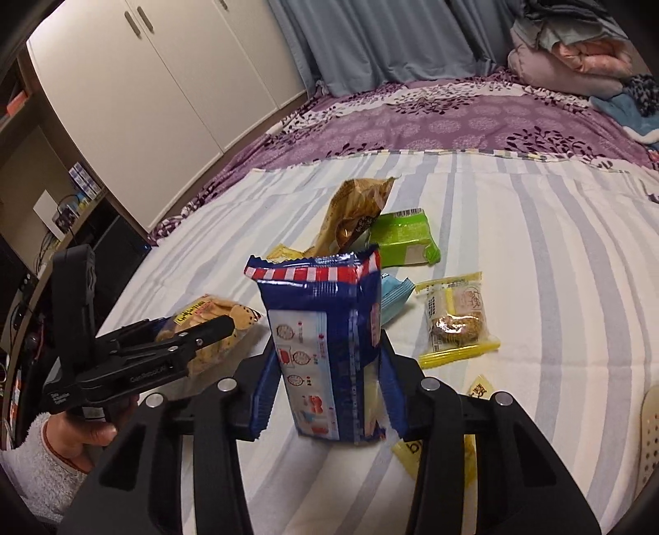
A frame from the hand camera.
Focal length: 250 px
how about the blue biscuit pack located at (330, 346), is it farther than 0.15 meters from the camera
Answer yes or no.

no

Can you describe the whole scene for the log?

A black two-jaw gripper is holding a blue bag with a red and white striped top over a bed with several snack packets on it. A hand at the left holds another black gripper device near a brown-and-clear packet. White cabinets, a blue-grey curtain and a pile of folded fabric are in the background.

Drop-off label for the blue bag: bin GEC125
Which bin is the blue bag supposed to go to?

bin GEC125

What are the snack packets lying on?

a striped bed sheet

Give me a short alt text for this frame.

A black gripper holds a blue snack bag above a bed scattered with other packaged snacks.

Please tell me the depth of the spot at pixel (500, 402) as seen from the camera. Measure in m. Roughly is fine.

approx. 0.06 meters

